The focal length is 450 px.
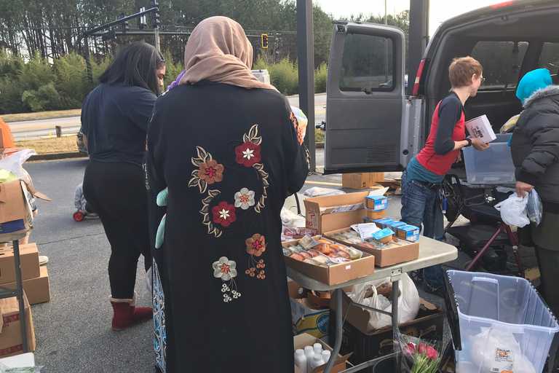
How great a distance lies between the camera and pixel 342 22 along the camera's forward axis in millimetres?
4098

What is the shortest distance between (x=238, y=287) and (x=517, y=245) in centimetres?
255

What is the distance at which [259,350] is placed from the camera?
1.81 m

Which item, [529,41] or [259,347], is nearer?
[259,347]

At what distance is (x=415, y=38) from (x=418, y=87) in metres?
1.61

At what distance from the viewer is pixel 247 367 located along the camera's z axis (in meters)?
1.81

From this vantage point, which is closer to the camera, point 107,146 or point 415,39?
point 107,146

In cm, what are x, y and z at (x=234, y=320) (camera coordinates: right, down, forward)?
(-18, 53, 176)

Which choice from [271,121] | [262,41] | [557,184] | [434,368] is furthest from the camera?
[262,41]

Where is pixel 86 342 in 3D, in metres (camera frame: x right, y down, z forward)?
(-1.26, 1.01, 2.90)

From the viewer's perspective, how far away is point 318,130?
1321cm

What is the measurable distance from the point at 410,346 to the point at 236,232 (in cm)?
117

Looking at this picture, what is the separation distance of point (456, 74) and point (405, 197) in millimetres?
896

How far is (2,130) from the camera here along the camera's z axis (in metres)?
2.66

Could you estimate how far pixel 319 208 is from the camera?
7.09 feet

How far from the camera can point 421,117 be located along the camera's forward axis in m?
4.23

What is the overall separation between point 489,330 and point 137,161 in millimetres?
2067

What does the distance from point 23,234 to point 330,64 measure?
2950 millimetres

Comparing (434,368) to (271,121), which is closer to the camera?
(271,121)

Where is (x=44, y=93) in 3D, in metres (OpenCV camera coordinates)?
(-14.92, -5.90, 28.33)

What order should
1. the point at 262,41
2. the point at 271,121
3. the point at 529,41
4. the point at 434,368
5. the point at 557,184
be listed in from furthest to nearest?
the point at 262,41, the point at 529,41, the point at 557,184, the point at 434,368, the point at 271,121

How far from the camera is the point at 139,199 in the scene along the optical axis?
2.68 metres

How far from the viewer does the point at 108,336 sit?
2945 mm
